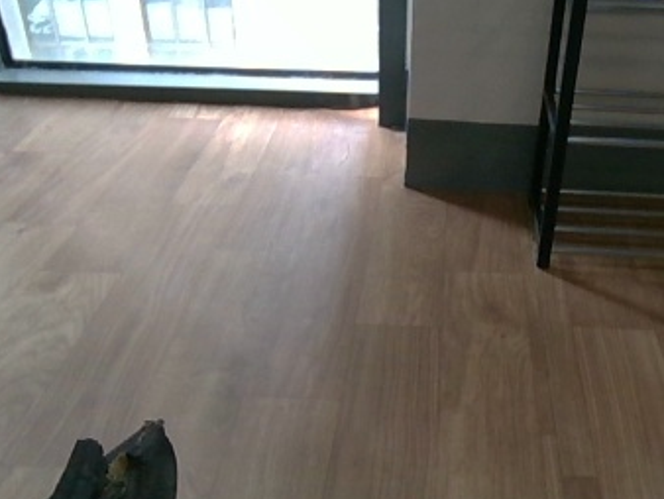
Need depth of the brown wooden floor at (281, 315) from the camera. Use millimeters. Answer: 973 mm.
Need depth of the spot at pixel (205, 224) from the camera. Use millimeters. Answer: 1195 mm.
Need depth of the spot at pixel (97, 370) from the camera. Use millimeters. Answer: 900 mm.
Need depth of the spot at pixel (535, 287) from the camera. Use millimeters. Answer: 998 mm.
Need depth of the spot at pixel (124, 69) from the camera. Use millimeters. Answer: 1755 mm.
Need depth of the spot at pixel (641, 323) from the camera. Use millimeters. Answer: 914 mm.
